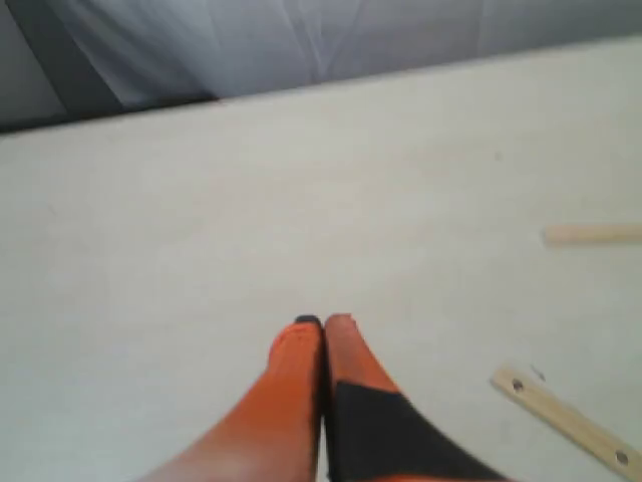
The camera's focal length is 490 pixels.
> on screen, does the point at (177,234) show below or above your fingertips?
The point at (177,234) appears above the fingertips in the camera image.
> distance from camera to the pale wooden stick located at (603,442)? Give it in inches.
It's 13.4 inches away.
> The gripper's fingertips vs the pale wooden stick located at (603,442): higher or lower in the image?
In the image, the gripper's fingertips appear higher than the pale wooden stick located at (603,442).
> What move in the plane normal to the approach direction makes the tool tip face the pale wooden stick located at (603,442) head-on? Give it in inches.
I'd say 7.6 inches to the right and 7.5 inches down.
